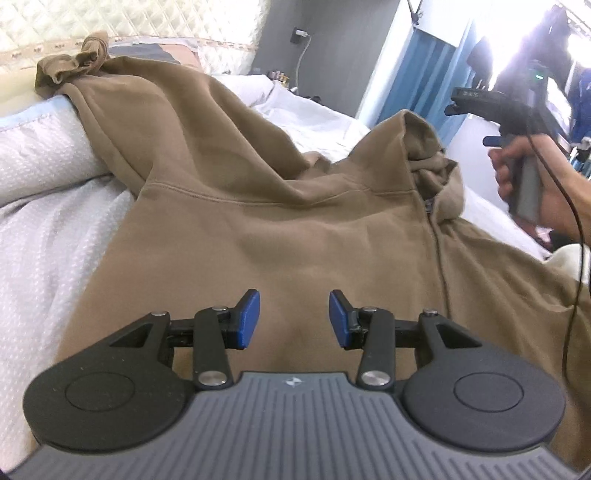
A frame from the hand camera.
- The sleeve at (122,107) is how far from the camera?
- about 9in
- Range to the bunched hood at (425,155)?
- about 22in
- The spot at (389,232) — depth?
- about 14in
